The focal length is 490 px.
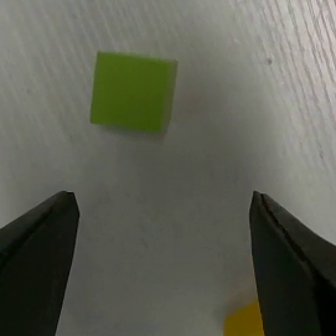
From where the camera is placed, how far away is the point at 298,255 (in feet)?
0.32

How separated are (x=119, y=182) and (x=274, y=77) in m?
0.07

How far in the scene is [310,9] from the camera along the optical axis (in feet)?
0.57

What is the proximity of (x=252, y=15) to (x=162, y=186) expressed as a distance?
7.5 centimetres

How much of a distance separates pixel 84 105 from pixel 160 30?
42 millimetres

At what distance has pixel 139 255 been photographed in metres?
0.21

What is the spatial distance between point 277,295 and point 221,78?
0.311 ft

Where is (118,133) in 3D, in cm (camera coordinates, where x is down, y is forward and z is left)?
(-1.4, 19.4, 2.0)

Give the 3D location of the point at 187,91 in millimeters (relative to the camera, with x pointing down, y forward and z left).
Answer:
(-30, 187, -8)

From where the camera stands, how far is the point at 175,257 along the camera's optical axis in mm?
204

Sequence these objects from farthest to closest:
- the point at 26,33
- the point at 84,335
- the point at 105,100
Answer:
the point at 84,335
the point at 26,33
the point at 105,100

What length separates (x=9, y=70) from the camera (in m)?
0.20

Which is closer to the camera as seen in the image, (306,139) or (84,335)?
(306,139)

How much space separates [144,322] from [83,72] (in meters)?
0.11

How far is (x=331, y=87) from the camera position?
179 millimetres

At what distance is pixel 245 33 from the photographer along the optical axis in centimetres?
17.9

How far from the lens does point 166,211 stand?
199 millimetres

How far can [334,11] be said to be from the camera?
0.566 ft

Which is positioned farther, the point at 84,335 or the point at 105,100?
the point at 84,335

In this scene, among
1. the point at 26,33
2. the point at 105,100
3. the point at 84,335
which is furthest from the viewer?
the point at 84,335

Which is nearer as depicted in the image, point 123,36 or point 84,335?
point 123,36

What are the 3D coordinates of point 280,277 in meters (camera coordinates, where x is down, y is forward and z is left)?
(0.025, 0.111, -0.026)

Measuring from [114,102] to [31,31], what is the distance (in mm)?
52
